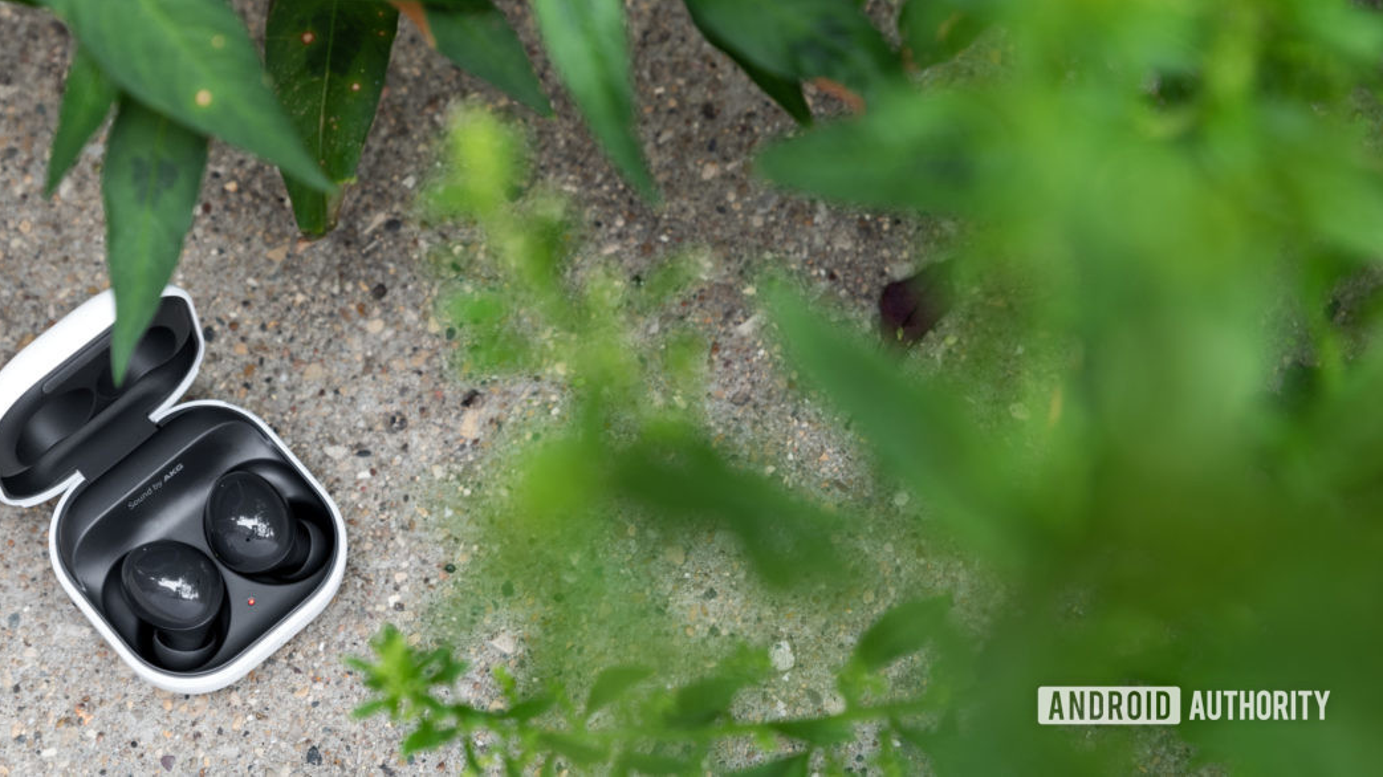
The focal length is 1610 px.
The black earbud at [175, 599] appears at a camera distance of 30.9 cm.
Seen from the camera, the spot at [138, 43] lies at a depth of 22.9 cm.
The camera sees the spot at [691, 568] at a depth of 33.7 cm.
